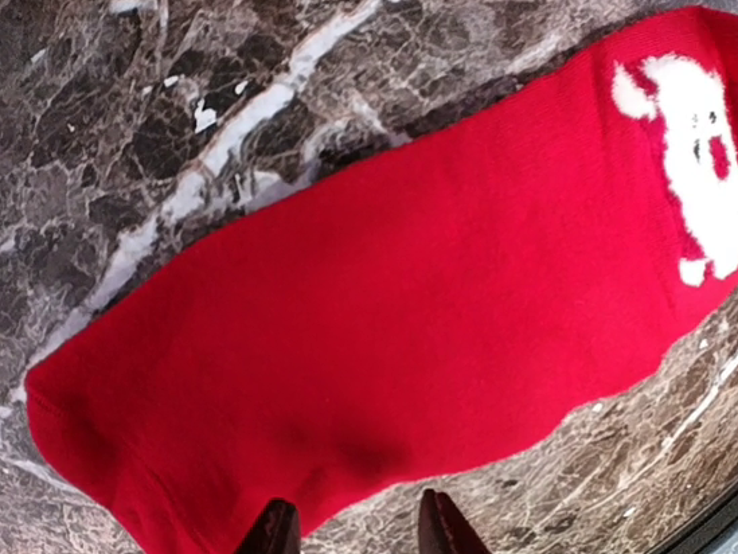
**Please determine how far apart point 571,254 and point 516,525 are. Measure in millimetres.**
94 mm.

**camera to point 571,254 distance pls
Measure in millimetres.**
97 mm.

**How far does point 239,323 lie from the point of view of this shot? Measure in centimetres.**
9.5 cm.

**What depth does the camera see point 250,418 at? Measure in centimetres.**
10.0 cm.

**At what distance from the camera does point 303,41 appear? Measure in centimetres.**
8.7 cm.

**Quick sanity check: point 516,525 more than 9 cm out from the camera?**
Yes.

